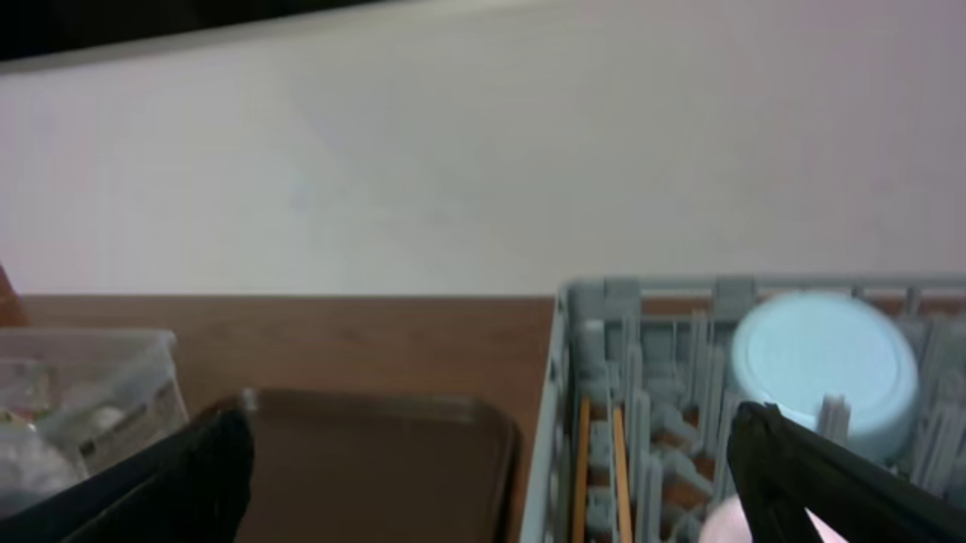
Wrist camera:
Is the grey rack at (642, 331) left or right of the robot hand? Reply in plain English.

In this image, the grey rack sits on the gripper's right.

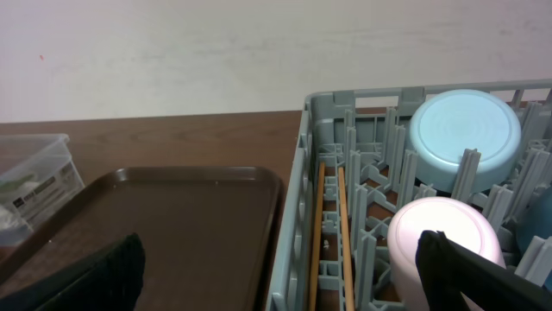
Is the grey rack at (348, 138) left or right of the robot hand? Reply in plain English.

In this image, the grey rack sits on the gripper's right.

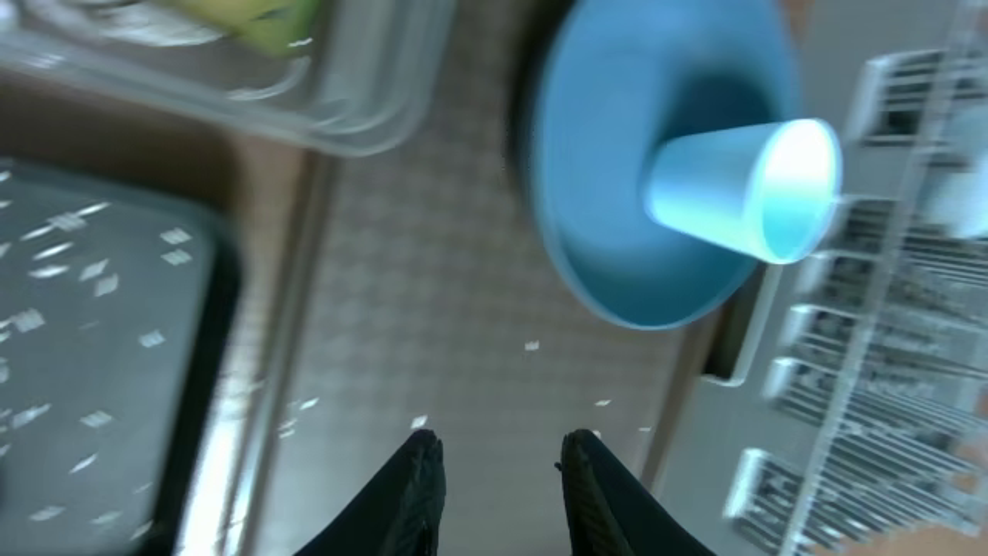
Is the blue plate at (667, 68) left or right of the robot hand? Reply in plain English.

In this image, the blue plate sits on the gripper's right.

